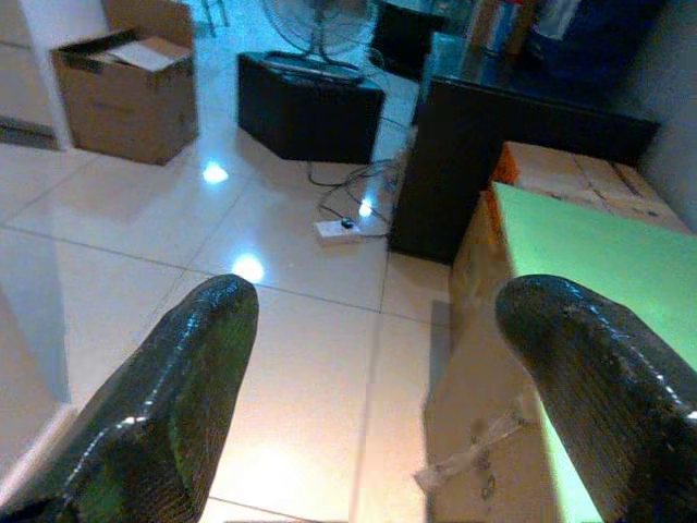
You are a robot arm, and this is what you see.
### So is the surface at (601,432) further from the camera than 0.2 meters, would you say? Write 1 for yes and 0 for no.
0

### I want the depth gap: how far behind the surface at (533,362) is the surface at (428,429)? Report lengths in meters. Tell me briefly.
The surface at (428,429) is farther by 0.827 meters.

### I want to know how far the surface at (611,444) is from the camera. Report lengths in meters. Tell me briefly.
The surface at (611,444) sits about 0.069 meters away.

